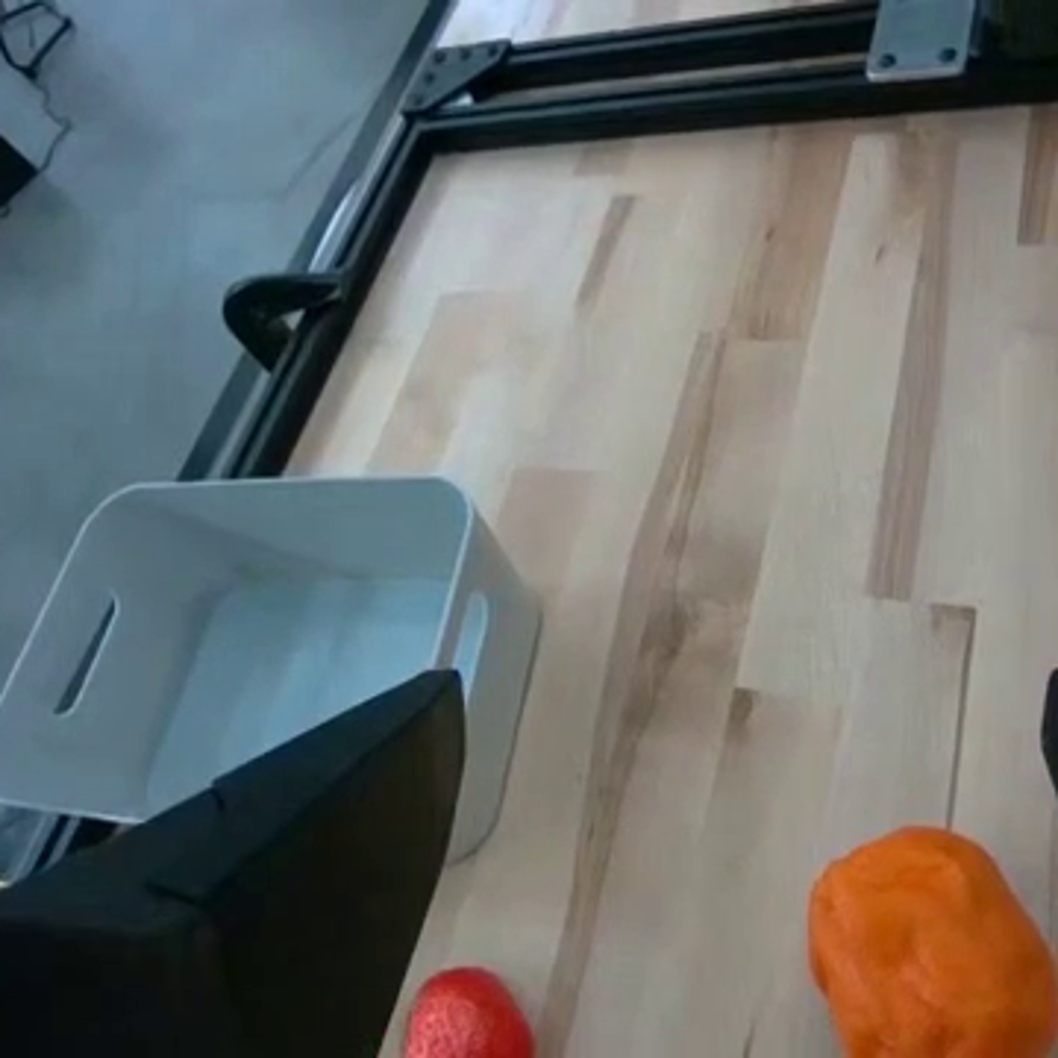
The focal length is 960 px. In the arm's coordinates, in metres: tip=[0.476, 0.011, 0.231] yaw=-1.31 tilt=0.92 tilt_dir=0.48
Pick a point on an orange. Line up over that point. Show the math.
Orange: at (930, 953)
Where the gripper would land: (903, 935)
Offset right in the picture ≈ 0.007 m
Offset up in the picture ≈ -0.005 m
Picture right, in the arm's axes = (cos(yaw), sin(yaw)) = (cos(-1.31), sin(-1.31)) = (0.258, -0.966)
Picture up, in the arm's axes = (-sin(yaw), cos(yaw)) = (0.966, 0.258)
Move = offset right × picture right + offset up × picture up = 0.007 × (0.258, -0.966) + (-0.005) × (0.966, 0.258) = (-0.003, -0.008) m
New position = tip + move = (0.476, 0.011) + (-0.003, -0.008) = (0.473, 0.003) m
Length of the move = √((-0.003)² + (-0.008)²) = 0.009 m
Lined up already (within 0.02 m)? 0.009 < 0.02, so yes
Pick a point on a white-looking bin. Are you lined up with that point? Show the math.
White-looking bin: at (257, 601)
Where the gripper would land: (903, 935)
Offset right in the picture ≈ -0.294 m
Offset up in the picture ≈ 0.174 m
Picture right, in the arm's axes = (cos(yaw), sin(yaw)) = (cos(-1.31), sin(-1.31)) = (0.258, -0.966)
Picture up, in the arm's axes = (-sin(yaw), cos(yaw)) = (0.966, 0.258)
Move = offset right × picture right + offset up × picture up = -0.294 × (0.258, -0.966) + 0.174 × (0.966, 0.258) = (0.092, 0.329) m
New position = tip + move = (0.476, 0.011) + (0.092, 0.329) = (0.568, 0.340) m
Length of the move = √(0.092² + 0.329²) = 0.342 m
Lined up (within 0.02 m)? 0.342 ≥ 0.02, so no
